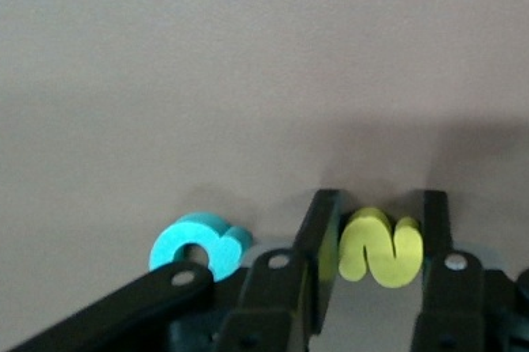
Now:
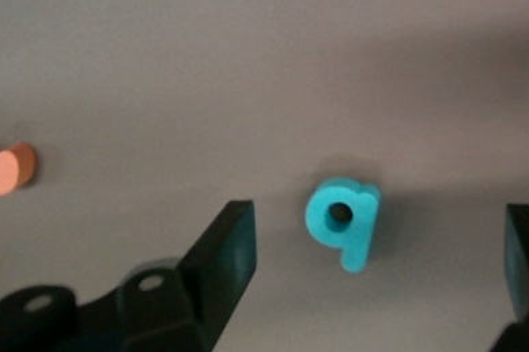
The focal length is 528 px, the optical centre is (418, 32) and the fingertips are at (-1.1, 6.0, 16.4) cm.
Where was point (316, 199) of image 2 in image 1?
[169, 233]
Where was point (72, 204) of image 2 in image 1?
out of view
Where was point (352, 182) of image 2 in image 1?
[218, 221]
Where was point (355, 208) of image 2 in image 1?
[212, 252]
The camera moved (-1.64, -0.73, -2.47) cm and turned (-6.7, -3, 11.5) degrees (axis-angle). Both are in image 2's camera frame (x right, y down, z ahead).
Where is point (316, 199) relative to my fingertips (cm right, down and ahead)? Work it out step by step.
Same point in image 1: (169, 233)
Lens distortion: small
Without the rotation = (169, 233) rotated by (6.7, 3, -11.5) degrees = (247, 202)
Disparity in x = 247 - 316 = -69 px
Pixels from centre = 247 - 418 = -171 px
Depth = (focal length * move right - pixels from centre * move ahead) / disparity = (528 * (-1.64) - (-171) * (-2.47)) / (-69) = (-865.92 - 422.37) / (-69) = -1288.29 / (-69) = 18.7 cm
Right of the camera = (x - centre x) * depth / focal length = (316 - 418) * 18.7 / 528 = -3.6 cm
Down from the camera = (y - centre y) * depth / focal length = (199 - 32) * 18.7 / 528 = 5.9 cm
Offset = (right, down, depth) - fingertips = (-3.6, 5.9, 18.7) - (-1.1, 6.0, 16.4) = (-2.5, -0.1, 2.3) cm
Would the fingertips close on that exact spot? no
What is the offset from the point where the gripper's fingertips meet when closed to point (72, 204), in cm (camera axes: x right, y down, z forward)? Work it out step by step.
Same point in image 1: out of view, so can't triangulate
Estimated depth ~ 19.9 cm
Right of the camera ~ -13.2 cm
Down from the camera ~ 6.6 cm
Offset = (right, down, depth) - fingertips = (-13.2, 6.6, 19.9) - (-1.1, 6.0, 16.4) = (-12.1, 0.6, 3.5) cm
Would the fingertips close on that exact spot? no
